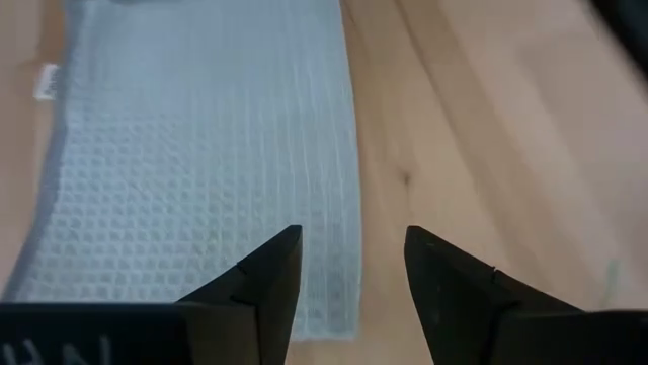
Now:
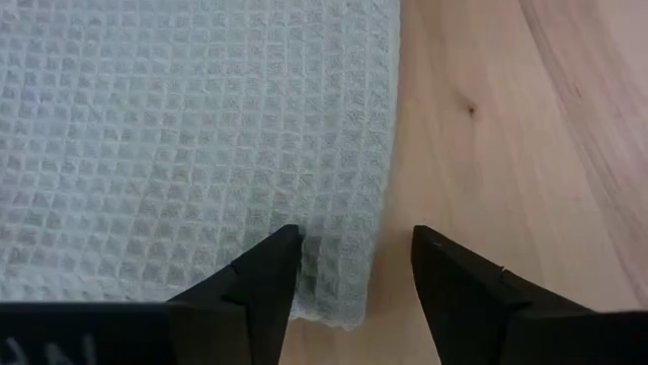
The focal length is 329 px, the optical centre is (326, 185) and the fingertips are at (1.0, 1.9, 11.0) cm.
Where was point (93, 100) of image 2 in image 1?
[142, 186]
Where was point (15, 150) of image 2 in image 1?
[88, 228]
